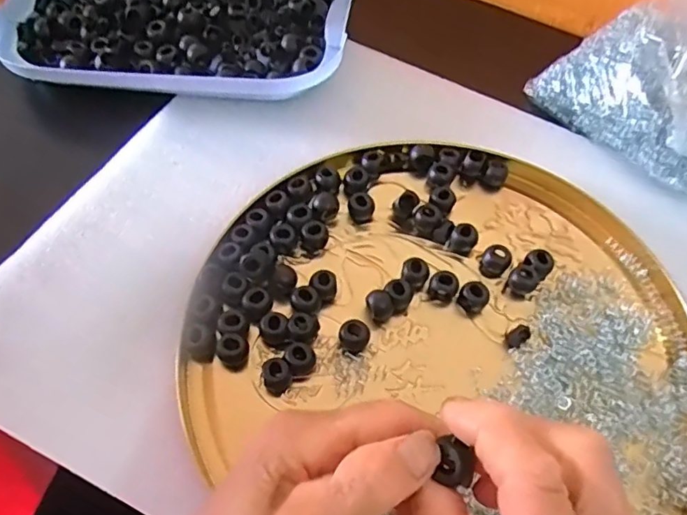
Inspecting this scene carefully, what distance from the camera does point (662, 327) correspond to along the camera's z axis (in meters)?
0.330

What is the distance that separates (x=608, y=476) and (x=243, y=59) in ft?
1.169

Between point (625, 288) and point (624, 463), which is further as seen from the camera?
point (625, 288)

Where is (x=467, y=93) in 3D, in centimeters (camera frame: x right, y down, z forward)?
(9.6, -12.3, 43.2)

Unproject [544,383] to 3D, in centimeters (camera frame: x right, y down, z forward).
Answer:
(11.3, 7.2, 30.0)

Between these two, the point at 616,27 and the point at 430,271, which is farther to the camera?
the point at 616,27

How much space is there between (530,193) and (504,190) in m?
0.017

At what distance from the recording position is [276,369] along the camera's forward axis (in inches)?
11.42

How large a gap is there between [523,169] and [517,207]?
0.107 ft

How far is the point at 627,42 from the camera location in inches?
15.21

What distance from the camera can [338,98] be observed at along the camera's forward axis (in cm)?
42.0

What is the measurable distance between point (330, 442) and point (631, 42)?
0.348 metres

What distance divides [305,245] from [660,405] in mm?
225

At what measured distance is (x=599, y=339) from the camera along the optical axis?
1.031 feet

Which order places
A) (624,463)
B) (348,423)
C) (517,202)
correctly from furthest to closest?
(517,202) → (624,463) → (348,423)

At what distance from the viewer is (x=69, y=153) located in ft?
1.485

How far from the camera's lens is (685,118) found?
351 mm

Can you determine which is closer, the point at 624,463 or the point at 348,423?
the point at 348,423

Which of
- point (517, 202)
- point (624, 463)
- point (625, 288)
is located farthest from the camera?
point (517, 202)

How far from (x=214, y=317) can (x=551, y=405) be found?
0.640 feet

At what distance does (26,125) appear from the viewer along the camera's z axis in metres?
0.427

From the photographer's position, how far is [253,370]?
30.4 centimetres

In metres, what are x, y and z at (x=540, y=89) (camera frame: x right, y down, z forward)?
(0.150, -0.125, 0.427)
